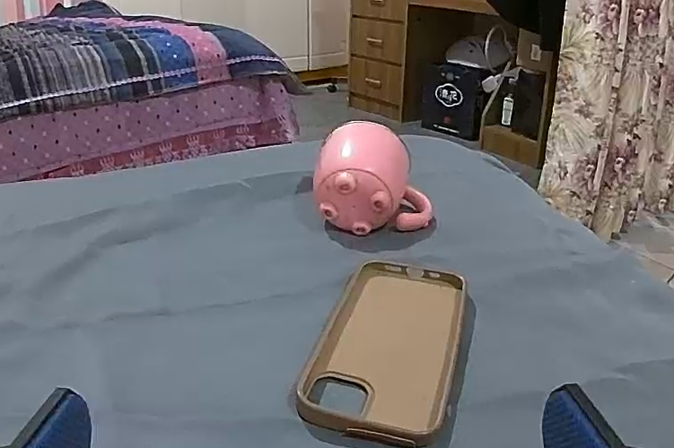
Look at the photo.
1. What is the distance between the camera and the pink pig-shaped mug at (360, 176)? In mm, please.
The z-distance from the camera to the pink pig-shaped mug at (360, 176) is 420mm.
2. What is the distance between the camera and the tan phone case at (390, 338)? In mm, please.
The z-distance from the camera to the tan phone case at (390, 338) is 324mm.
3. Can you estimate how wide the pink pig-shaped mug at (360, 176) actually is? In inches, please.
A grasp on the pink pig-shaped mug at (360, 176) requires a jaw opening of about 3.3in.
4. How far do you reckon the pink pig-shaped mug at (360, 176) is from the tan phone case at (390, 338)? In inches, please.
The distance of the pink pig-shaped mug at (360, 176) from the tan phone case at (390, 338) is about 5.7in.
